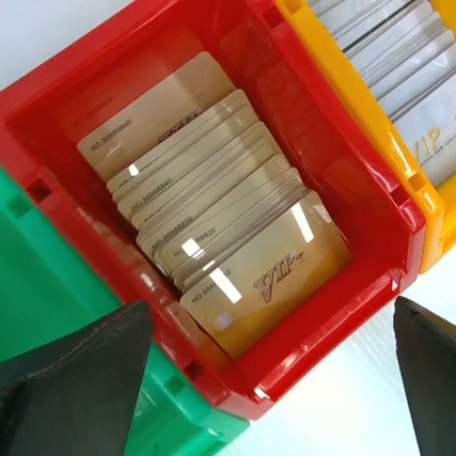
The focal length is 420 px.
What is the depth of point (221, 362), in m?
0.193
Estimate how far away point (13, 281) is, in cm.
21.9
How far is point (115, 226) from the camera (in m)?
0.210
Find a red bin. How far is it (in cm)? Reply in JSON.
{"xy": [130, 52], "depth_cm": 16.9}
